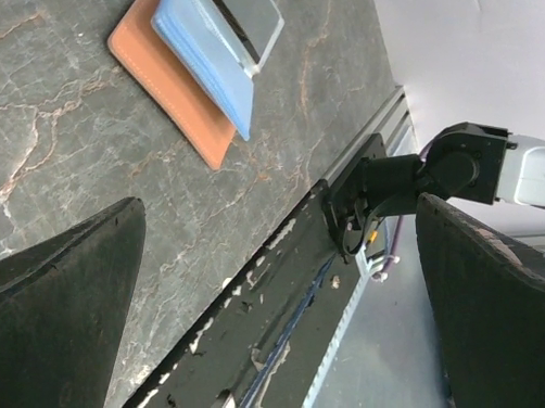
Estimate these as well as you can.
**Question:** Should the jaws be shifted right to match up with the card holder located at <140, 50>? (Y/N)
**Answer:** N

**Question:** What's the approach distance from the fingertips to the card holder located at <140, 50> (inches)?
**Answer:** 4.4in or so.

